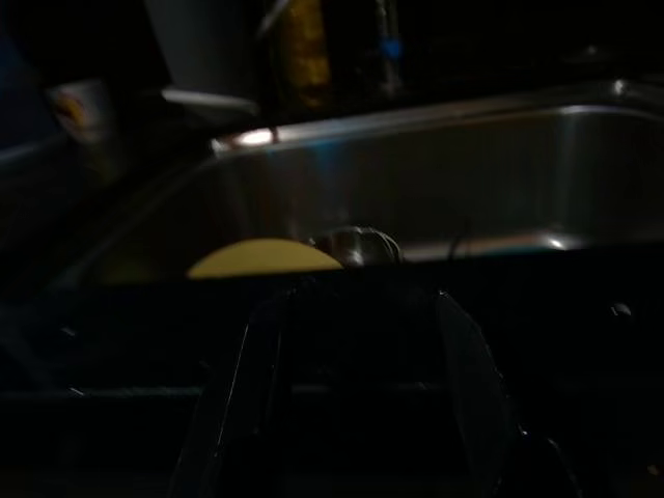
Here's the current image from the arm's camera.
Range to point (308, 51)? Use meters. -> around 0.555 meters
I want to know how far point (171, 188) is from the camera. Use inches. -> around 17.9 inches
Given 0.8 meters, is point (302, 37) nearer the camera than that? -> yes
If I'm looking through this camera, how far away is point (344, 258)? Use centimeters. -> around 52.4 centimeters
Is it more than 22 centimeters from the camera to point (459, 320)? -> no
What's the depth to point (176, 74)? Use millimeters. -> around 533 millimeters
